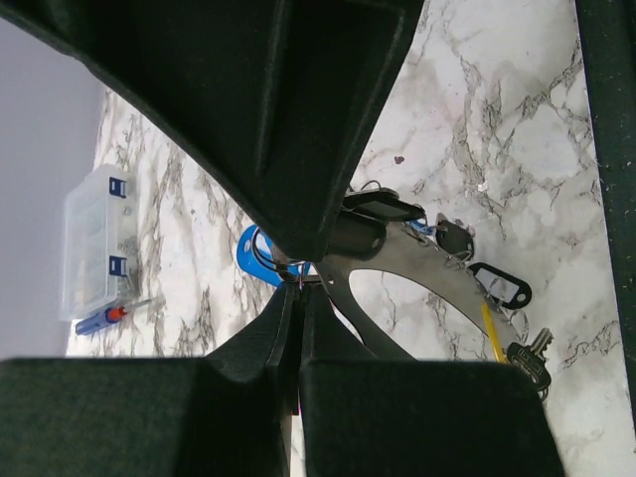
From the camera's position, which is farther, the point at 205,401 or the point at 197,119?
the point at 197,119

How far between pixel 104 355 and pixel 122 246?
0.160 metres

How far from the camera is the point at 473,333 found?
0.918ft

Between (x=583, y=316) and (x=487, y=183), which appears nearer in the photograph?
(x=583, y=316)

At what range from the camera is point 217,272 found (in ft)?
1.455

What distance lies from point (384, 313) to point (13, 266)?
0.573 meters

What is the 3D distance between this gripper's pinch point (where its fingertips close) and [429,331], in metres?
0.180

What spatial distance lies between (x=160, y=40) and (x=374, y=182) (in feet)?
0.919

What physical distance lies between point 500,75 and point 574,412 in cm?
24.6

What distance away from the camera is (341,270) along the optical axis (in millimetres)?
162

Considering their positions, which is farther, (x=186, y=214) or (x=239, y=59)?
(x=186, y=214)

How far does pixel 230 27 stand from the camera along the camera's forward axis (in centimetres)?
8.0

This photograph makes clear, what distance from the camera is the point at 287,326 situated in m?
0.098

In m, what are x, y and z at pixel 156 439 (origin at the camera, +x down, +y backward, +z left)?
(0.015, -0.029, 0.012)

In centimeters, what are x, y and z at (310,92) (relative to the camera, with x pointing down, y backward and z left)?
(-3.5, -9.1, 0.3)

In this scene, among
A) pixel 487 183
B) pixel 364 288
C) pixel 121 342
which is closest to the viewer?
pixel 487 183

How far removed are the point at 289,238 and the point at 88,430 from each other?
3.61 inches

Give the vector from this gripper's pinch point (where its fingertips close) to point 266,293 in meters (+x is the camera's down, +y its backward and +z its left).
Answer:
(0.032, -0.246, 0.048)

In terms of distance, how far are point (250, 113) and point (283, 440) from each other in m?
0.070

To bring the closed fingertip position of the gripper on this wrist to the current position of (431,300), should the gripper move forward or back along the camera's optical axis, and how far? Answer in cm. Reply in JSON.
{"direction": "forward", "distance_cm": 15.1}

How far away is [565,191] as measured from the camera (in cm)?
26.3

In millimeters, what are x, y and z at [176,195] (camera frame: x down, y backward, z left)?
(-64, -517, 193)

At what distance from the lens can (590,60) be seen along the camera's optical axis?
10.66 inches

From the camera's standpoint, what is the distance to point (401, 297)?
315 mm

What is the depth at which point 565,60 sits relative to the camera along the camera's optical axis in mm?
277

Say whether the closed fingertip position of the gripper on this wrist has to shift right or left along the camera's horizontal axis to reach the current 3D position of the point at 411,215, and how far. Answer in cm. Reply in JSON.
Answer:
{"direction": "right", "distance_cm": 4.9}

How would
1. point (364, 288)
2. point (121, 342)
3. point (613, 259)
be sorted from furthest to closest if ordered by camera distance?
point (121, 342) > point (364, 288) > point (613, 259)
